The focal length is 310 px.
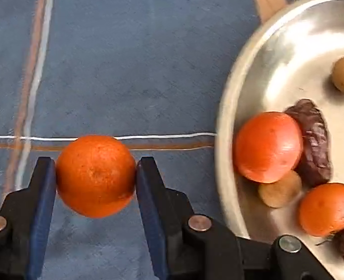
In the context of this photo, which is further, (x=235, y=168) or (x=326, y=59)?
(x=326, y=59)

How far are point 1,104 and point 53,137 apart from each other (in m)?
0.066

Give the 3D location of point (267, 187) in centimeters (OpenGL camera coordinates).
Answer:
(5.9, -3.0, -18.0)

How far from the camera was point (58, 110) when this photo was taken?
0.231 metres

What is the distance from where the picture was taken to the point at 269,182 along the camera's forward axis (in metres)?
0.170

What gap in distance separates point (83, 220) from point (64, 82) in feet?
0.372

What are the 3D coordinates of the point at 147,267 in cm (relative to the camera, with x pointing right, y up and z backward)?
(-1.1, -8.3, -18.9)

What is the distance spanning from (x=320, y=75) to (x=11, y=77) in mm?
264

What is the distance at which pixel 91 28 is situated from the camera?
0.818 feet

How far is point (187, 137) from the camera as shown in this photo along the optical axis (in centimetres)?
21.1

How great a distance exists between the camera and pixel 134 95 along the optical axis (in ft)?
0.744

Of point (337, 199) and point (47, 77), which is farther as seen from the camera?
point (47, 77)

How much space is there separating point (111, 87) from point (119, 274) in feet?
0.453

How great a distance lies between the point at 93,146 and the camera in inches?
4.90

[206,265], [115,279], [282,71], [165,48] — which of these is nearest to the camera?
[206,265]

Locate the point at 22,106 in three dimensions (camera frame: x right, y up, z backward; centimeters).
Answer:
(-12.6, 2.6, -23.6)

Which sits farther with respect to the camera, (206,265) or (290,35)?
(290,35)

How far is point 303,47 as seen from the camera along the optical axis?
0.212 metres

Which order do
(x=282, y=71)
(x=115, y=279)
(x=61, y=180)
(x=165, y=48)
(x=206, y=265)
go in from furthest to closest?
(x=165, y=48), (x=282, y=71), (x=115, y=279), (x=61, y=180), (x=206, y=265)

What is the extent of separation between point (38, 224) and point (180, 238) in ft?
0.132

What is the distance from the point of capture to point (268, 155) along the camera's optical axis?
161 mm

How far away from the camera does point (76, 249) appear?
0.642 feet

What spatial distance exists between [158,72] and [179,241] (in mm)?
168
